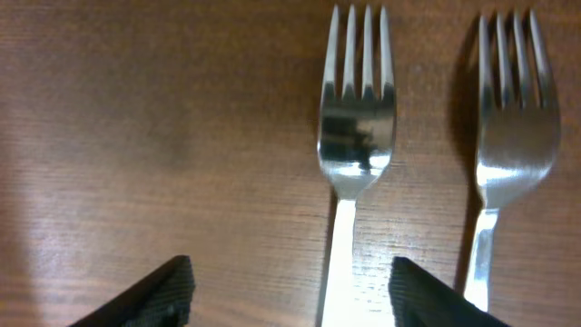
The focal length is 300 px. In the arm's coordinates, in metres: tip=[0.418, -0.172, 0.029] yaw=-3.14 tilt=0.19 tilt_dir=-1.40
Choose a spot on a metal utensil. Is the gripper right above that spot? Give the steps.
Metal utensil: pixel (358, 119)
Where the gripper would land: (290, 221)
Error right in the picture ≈ 0.024 m
Error up in the picture ≈ 0.046 m
Picture right, in the arm's axes = (cos(yaw), sin(yaw)) = (cos(-3.14), sin(-3.14)) = (-1.000, -0.002)
Picture up, in the arm's axes = (-sin(yaw), cos(yaw)) = (0.002, -1.000)
Move = error right · picture right + error up · picture up = 0.024 · (-1.000, -0.002) + 0.046 · (0.002, -1.000) = (-0.024, -0.046) m
Target = tip + move = (0.418, -0.172) + (-0.024, -0.046) = (0.394, -0.218) m
Length of the move = √((-0.024)² + (-0.046)²) = 0.052 m
Lined up (within 0.02 m)? 0.052 ≥ 0.02, so no
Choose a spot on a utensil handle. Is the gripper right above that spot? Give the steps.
Utensil handle: pixel (477, 287)
Where the gripper would land: (290, 221)
Error right in the picture ≈ 0.084 m
Error up in the picture ≈ -0.029 m
Picture right, in the arm's axes = (cos(yaw), sin(yaw)) = (cos(-3.14), sin(-3.14)) = (-1.000, -0.002)
Picture up, in the arm's axes = (-sin(yaw), cos(yaw)) = (0.002, -1.000)
Move = error right · picture right + error up · picture up = 0.084 · (-1.000, -0.002) + (-0.029) · (0.002, -1.000) = (-0.084, 0.029) m
Target = tip + move = (0.418, -0.172) + (-0.084, 0.029) = (0.334, -0.143) m
Length of the move = √((-0.084)² + 0.029²) = 0.089 m
Lined up (within 0.02 m)? 0.089 ≥ 0.02, so no
